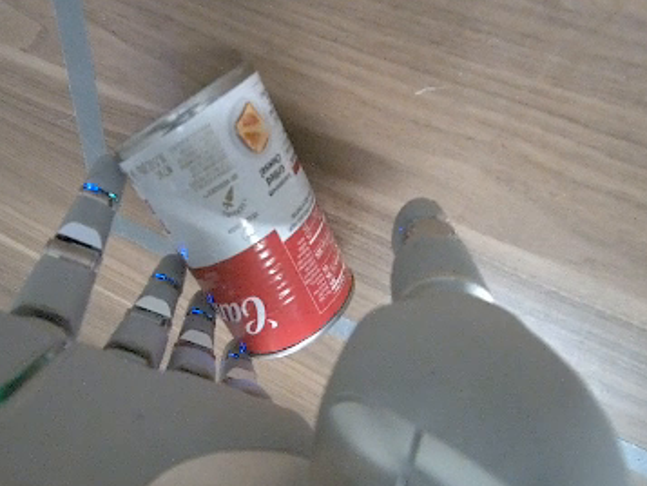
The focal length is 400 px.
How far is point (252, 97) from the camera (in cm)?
14.5
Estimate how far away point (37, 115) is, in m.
0.25
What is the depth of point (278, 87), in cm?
17.6
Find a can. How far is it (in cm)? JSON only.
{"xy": [212, 169], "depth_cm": 14.5}
